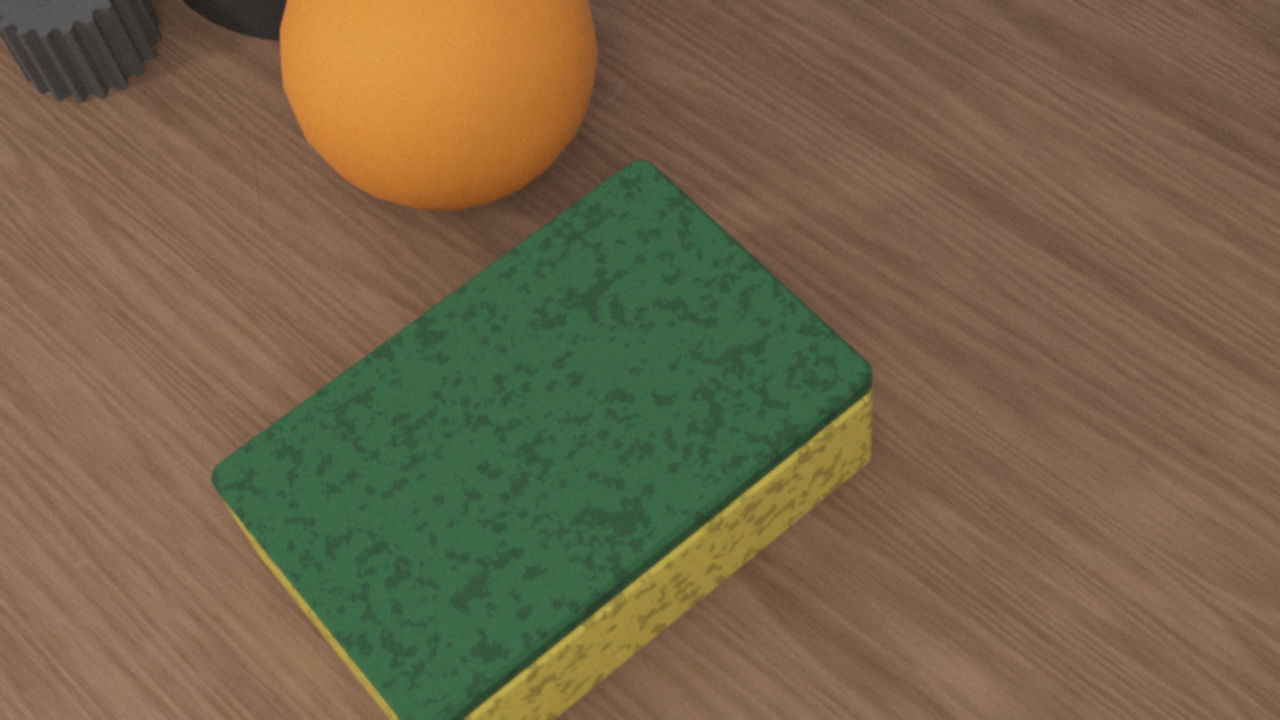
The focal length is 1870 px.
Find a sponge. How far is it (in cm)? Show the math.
Pixel: (554, 459)
Edge pixels: (326, 639), (777, 279)
Size in the image = √((777 - 326)² + (639 - 279)²) = 577 px
Real size ≈ 10.7 cm
Distance = focal length × real size / size in the image = 1870 × 10.7 / 577 = 34.7 cm
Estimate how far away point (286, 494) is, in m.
0.342
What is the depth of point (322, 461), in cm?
34.5
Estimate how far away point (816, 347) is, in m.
0.347
